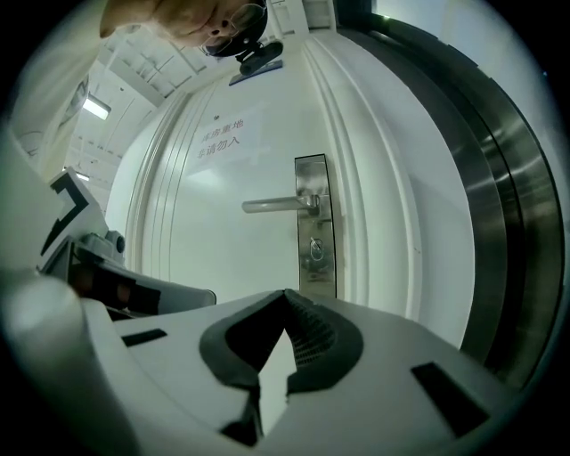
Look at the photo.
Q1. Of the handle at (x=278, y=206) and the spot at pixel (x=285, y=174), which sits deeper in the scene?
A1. The spot at pixel (x=285, y=174)

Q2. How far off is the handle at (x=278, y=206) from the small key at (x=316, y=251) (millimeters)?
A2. ~106 millimeters

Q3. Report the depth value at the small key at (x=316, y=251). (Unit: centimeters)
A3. ~23.7 centimeters

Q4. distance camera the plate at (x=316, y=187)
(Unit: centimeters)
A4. ~26.1 centimeters

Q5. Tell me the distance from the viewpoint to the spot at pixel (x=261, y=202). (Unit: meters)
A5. ~0.223 meters

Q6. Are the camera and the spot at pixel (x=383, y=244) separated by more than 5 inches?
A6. Yes

